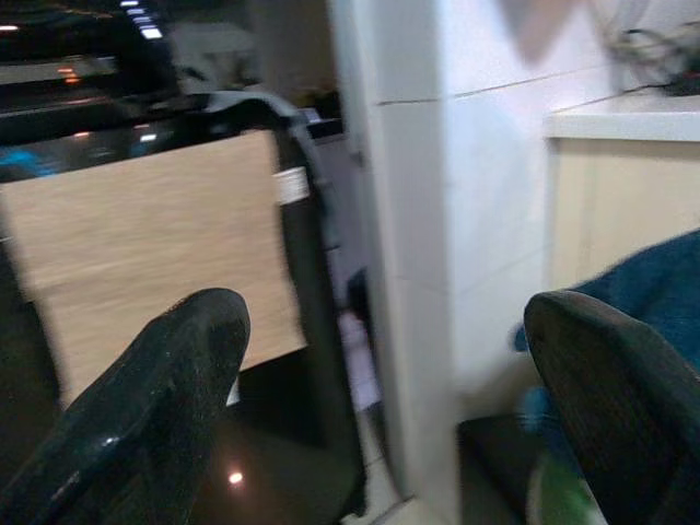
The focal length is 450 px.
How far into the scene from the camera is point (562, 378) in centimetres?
8.6

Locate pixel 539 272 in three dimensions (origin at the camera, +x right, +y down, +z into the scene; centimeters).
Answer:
(30.6, 1.8, 72.7)

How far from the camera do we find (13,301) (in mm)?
403

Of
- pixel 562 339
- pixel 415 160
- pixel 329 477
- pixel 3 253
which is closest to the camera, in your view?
pixel 562 339

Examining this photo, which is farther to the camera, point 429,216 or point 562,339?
point 429,216

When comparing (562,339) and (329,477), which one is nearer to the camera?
(562,339)

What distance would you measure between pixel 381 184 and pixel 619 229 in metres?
0.346

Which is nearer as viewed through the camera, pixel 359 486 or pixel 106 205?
pixel 106 205

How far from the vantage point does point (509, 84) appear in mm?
557

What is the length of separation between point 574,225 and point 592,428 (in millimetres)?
677

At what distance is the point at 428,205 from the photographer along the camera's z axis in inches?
23.34

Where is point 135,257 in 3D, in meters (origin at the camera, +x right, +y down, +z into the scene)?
(-0.219, -0.004, 0.445)

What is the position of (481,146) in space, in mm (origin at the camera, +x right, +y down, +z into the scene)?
(160, -144, 553)

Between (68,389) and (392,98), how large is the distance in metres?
0.491

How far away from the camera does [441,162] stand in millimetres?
549

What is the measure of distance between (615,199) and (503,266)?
177 mm

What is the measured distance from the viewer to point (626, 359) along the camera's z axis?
2.62 inches

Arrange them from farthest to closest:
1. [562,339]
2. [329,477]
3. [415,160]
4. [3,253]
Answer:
1. [329,477]
2. [415,160]
3. [3,253]
4. [562,339]

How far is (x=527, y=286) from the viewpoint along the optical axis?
716 millimetres

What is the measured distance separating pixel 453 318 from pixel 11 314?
521 mm

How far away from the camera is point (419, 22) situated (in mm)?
499

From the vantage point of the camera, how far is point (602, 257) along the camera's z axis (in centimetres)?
66.4

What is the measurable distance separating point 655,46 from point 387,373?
0.718m
